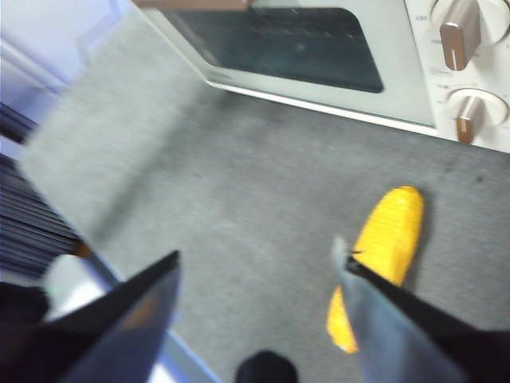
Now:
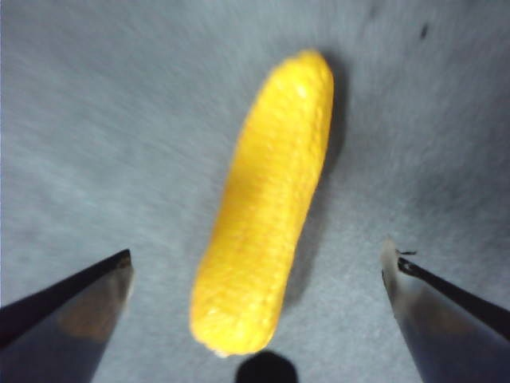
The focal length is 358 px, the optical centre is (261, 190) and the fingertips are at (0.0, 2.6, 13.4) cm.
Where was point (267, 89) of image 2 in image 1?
[382, 201]
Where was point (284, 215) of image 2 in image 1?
[387, 262]
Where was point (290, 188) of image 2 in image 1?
[391, 248]
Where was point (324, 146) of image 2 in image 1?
[414, 231]
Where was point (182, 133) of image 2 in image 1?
[332, 227]
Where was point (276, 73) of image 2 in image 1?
[388, 194]
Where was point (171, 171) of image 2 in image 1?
[323, 248]
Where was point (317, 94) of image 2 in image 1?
[410, 203]
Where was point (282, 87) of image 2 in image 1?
[390, 199]
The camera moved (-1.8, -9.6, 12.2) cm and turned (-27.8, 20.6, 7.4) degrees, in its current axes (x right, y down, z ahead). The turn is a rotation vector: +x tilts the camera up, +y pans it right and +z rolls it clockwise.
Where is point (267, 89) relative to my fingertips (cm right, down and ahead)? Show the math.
Same point in image 1: (382, 201)
Lens distortion: small
Without the rotation = (382, 201) rotated by (27.8, -20.6, -7.4) degrees = (241, 9)
Parallax in y = 9 - 89 = -80 px
Pixels from centre = 9 - 190 = -181 px
Depth = (focal length * move down - pixels from centre * move ahead) / parallax = (358 * (-9.6) - (-181) * 12.2) / (-80) = (-3436.8 - (-2208.2)) / (-80) = -1228.6 / (-80) = 15.4 cm
Right of the camera = (x - centre x) * depth / focal length = (267 - 261) * 15.4 / 358 = 0.3 cm
Down from the camera = (y - centre y) * depth / focal length = (89 - 190) * 15.4 / 358 = -4.3 cm
Offset = (right, down, depth) - fingertips = (0.3, -4.3, 15.4) - (0.0, 2.6, 13.4) = (0.3, -6.9, 2.0) cm
Between the fingers? no
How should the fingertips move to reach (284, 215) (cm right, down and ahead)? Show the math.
Same point in image 1: (387, 262)
Lens distortion: small
Without the rotation = (387, 262) rotated by (27.8, -20.6, -7.4) degrees = (249, 76)
Parallax in y = 76 - 215 = -139 px
Pixels from centre = 76 - 190 = -114 px
Depth = (focal length * move down - pixels from centre * move ahead) / parallax = (358 * (-9.6) - (-114) * 12.2) / (-139) = (-3436.8 - (-1390.8)) / (-139) = -2046 / (-139) = 14.7 cm
Right of the camera = (x - centre x) * depth / focal length = (284 - 261) * 14.7 / 358 = 0.9 cm
Down from the camera = (y - centre y) * depth / focal length = (215 - 190) * 14.7 / 358 = 1.0 cm
Offset = (right, down, depth) - fingertips = (0.9, 1.0, 14.7) - (0.0, 2.6, 13.4) = (0.9, -1.6, 1.3) cm
Between the fingers? no
